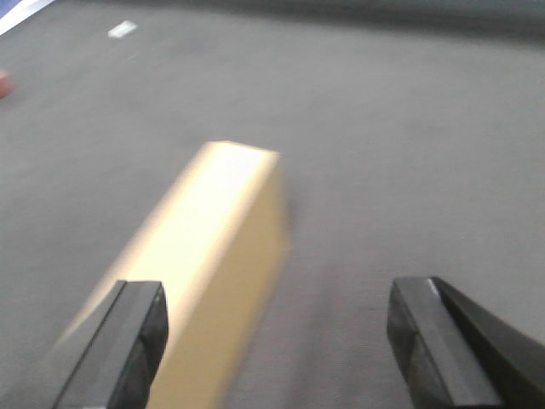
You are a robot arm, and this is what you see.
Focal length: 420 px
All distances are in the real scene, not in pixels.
point-to-point distance the spot at (304, 67)–the spot at (89, 266)	50 cm
the spot at (133, 33) z distance from camera	93 cm
closer to camera (the spot at (474, 221) vs the spot at (16, 361))	The spot at (16, 361)
